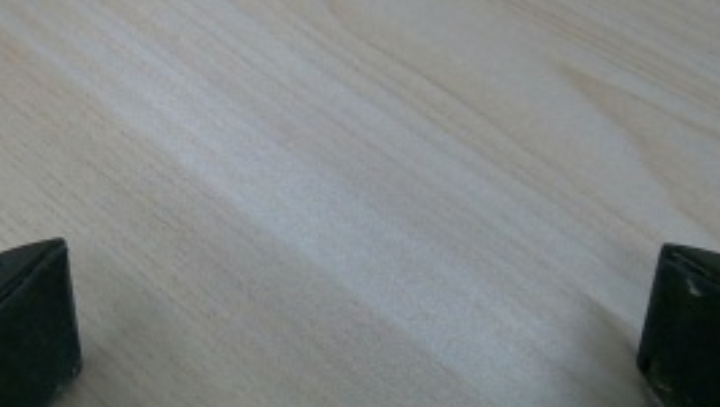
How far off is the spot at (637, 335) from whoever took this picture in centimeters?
~13 cm.
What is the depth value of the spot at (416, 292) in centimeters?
~13 cm.
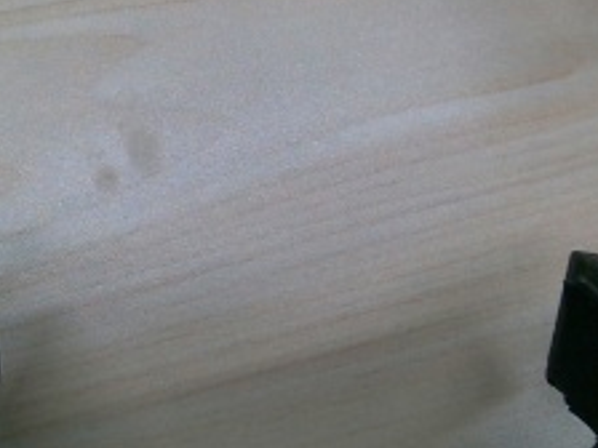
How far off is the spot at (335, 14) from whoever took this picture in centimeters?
~12 cm.
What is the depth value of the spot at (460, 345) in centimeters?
~11 cm.
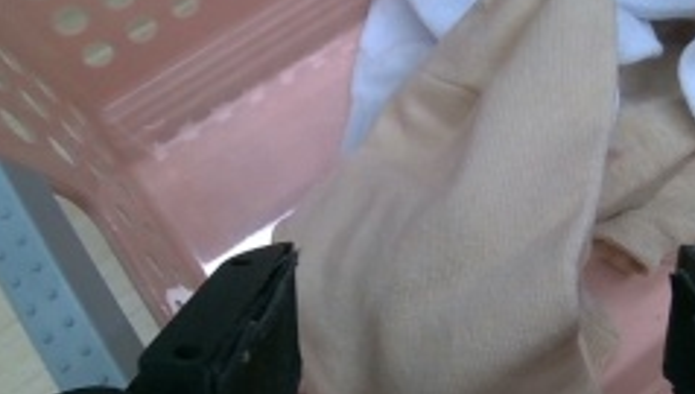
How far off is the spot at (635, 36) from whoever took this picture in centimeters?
~17 cm.
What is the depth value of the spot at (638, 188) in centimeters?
~17 cm.
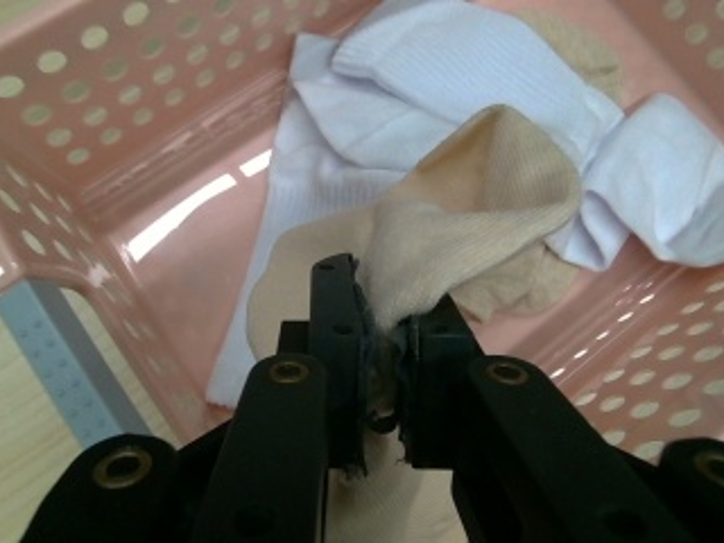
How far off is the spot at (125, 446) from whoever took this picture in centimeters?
~6 cm.
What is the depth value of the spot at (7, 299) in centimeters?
~12 cm.
